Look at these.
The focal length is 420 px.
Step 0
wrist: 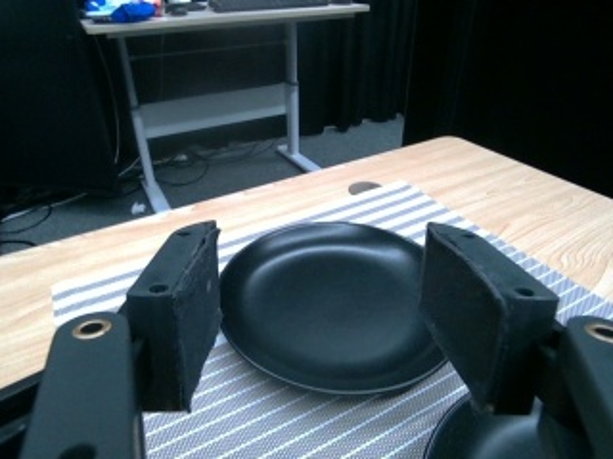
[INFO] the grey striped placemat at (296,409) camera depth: 293 mm
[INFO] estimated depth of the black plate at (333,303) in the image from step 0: 371 mm
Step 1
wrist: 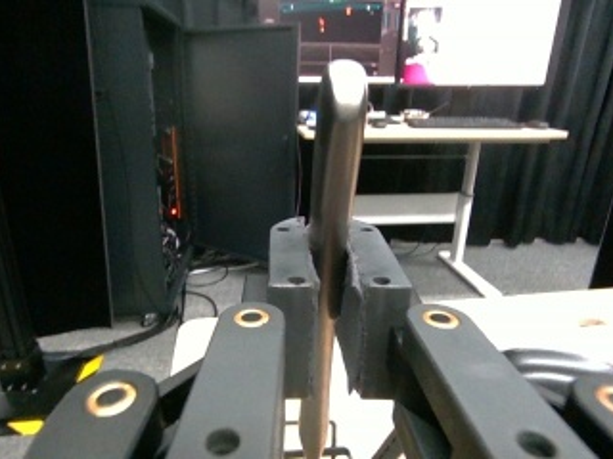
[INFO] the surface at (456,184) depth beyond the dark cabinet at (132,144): 909 mm
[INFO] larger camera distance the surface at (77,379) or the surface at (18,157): the surface at (77,379)
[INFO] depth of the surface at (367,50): 1740 mm
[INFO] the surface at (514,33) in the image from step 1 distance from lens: 1731 mm
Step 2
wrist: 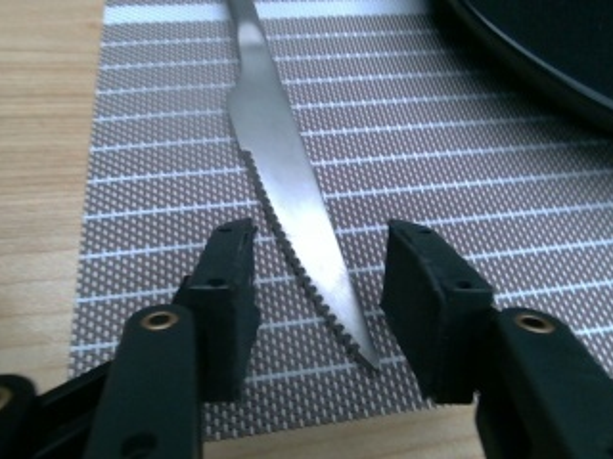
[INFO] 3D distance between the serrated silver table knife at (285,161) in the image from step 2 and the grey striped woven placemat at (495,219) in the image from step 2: 67 mm
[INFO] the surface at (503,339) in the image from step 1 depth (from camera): 536 mm
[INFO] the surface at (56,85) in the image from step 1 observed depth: 1040 mm
